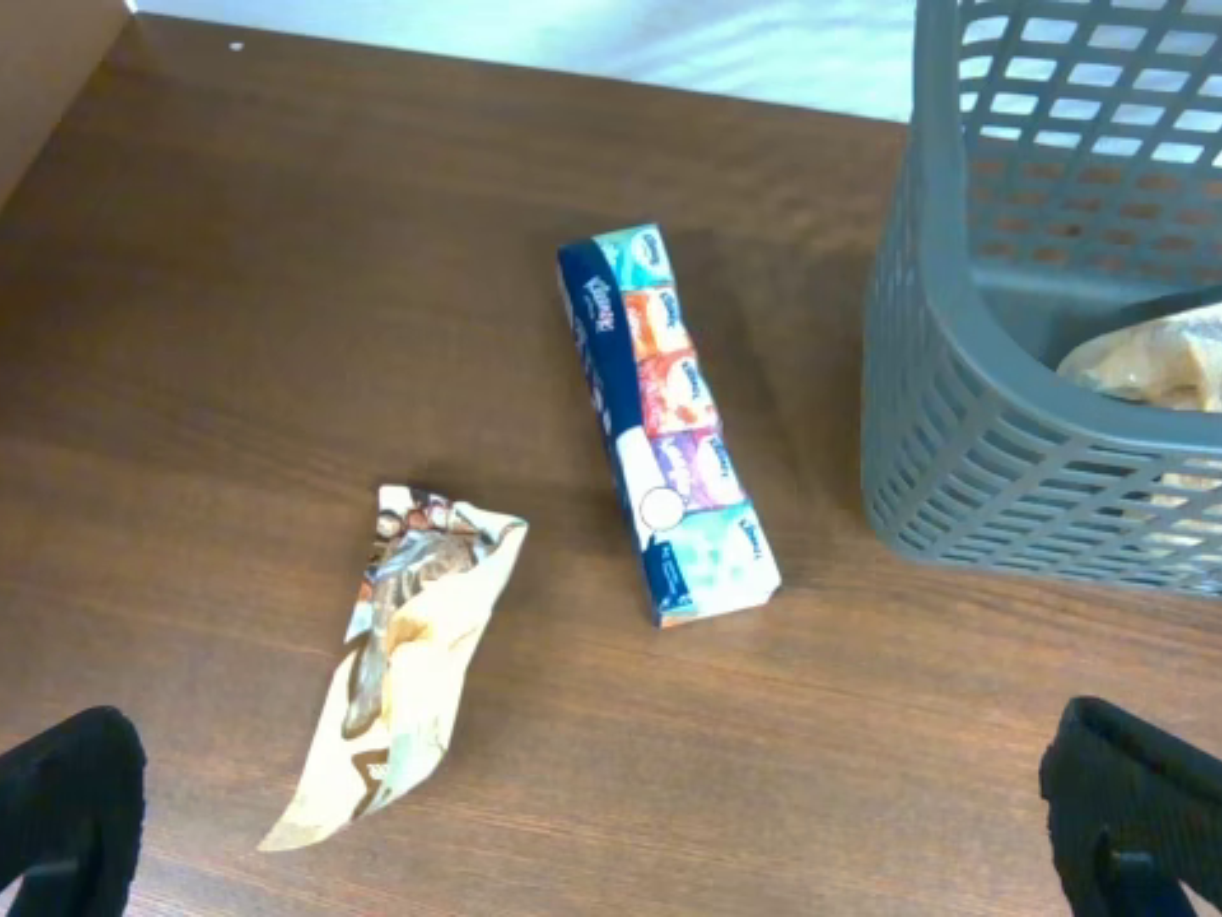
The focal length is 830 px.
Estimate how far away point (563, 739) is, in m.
0.488
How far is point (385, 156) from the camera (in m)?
0.675
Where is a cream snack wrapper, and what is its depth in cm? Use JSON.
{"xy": [446, 546], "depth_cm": 47.9}
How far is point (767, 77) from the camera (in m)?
0.685
